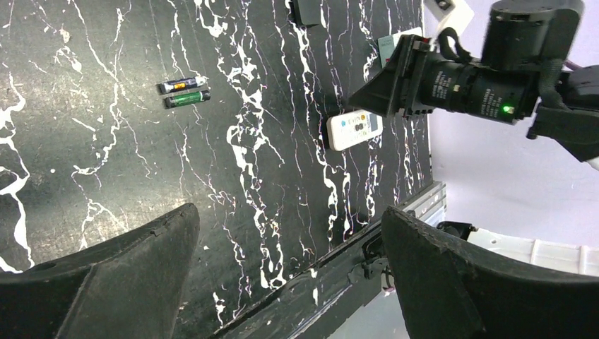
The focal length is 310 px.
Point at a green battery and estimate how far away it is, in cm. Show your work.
Pixel: (198, 97)
Opposite edges: (165, 103), (210, 94)
Size in the image = √((210 - 165)² + (103 - 94)²) = 46 px
True size ≈ 4.4 cm
Depth = focal length × true size / size in the image = 310 × 4.4 / 46 = 29.7 cm
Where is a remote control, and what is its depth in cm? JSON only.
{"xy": [352, 127], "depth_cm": 46.1}
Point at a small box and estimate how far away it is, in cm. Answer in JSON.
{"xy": [388, 42], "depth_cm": 52.3}
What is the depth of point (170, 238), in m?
0.12
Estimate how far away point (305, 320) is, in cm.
44.0
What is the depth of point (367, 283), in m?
0.56
